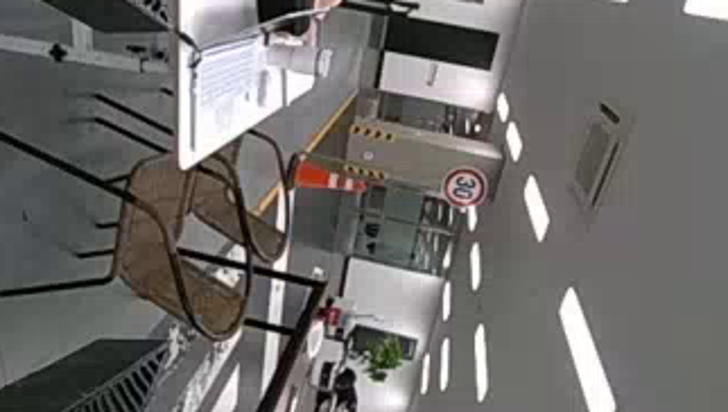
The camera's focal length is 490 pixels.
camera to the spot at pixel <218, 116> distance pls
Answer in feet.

Approximately 4.0 feet

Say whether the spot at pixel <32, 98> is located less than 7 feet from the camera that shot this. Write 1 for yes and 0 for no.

1

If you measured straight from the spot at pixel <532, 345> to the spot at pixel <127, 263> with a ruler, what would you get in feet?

Approximately 13.8 feet

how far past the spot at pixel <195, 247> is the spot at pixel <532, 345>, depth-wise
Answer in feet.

Approximately 5.3 feet

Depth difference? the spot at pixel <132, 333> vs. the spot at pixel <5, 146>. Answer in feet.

Approximately 3.5 feet

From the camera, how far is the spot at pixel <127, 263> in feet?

Approximately 5.0 feet

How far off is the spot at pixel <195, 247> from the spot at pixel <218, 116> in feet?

Approximately 7.0 feet

